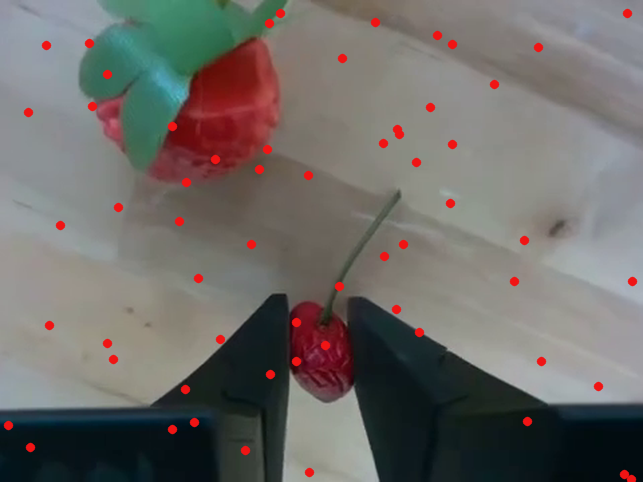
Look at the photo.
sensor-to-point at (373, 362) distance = 3.4 in
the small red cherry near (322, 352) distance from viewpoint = 3.8 in
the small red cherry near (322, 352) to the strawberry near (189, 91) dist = 2.4 in
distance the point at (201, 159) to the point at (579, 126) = 3.1 in
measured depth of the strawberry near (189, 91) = 2.5 in
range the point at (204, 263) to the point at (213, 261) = 0.1 in
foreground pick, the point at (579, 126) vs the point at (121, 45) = the point at (121, 45)
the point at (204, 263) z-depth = 4.2 in
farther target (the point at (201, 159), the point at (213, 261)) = the point at (213, 261)
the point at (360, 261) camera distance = 4.3 in
